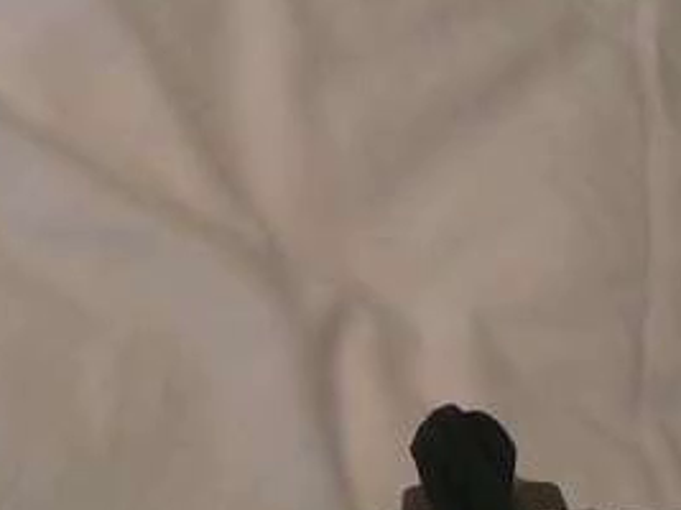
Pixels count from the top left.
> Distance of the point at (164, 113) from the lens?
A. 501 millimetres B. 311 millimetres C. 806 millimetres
B
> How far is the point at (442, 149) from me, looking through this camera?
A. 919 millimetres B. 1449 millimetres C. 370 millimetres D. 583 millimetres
C
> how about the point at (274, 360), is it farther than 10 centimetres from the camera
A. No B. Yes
B
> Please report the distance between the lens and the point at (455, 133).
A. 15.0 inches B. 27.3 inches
A
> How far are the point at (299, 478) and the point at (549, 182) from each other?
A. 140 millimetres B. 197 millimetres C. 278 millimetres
B
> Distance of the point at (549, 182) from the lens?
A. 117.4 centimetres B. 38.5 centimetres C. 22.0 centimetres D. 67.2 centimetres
B
